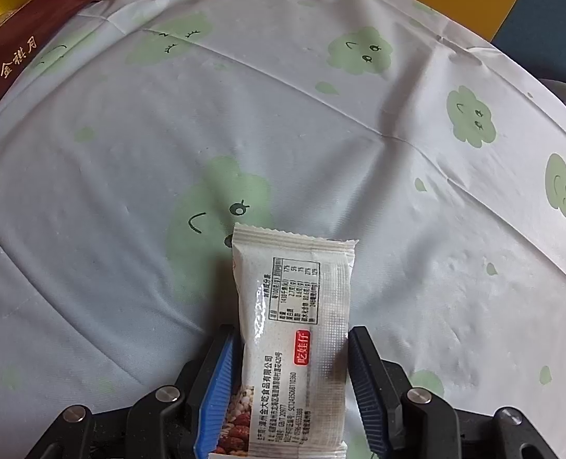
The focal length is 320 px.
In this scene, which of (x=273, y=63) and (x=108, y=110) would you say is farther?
(x=273, y=63)

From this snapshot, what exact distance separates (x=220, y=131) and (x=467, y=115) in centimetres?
16.8

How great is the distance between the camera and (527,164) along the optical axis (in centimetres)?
18.2

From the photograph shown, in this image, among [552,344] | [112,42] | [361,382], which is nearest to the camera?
[361,382]

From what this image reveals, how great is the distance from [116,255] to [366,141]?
13.5cm

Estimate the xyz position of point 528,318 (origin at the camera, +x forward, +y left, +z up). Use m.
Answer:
(0.134, -0.135, -0.047)

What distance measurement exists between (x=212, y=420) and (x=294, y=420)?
37mm

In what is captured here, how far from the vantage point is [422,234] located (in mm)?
145

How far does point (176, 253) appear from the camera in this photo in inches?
4.97

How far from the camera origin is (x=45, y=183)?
0.129m

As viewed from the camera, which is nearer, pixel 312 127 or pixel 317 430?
pixel 317 430

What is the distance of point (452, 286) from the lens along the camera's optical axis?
13.6 cm

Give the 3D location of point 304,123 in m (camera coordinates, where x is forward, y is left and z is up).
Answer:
(0.163, -0.011, 0.056)

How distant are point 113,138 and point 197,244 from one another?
0.077 meters

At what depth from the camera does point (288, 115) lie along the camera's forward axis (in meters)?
0.164

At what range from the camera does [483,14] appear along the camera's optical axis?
1.757 ft

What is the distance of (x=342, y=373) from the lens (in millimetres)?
105

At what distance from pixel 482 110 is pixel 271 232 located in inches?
7.72

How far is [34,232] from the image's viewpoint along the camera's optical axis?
11.9 centimetres

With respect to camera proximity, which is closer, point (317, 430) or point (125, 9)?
point (317, 430)

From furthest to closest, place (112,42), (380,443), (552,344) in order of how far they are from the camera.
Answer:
1. (112,42)
2. (552,344)
3. (380,443)

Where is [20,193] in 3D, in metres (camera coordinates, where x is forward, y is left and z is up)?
(0.125, 0.137, 0.022)

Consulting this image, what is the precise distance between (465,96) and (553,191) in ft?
0.328
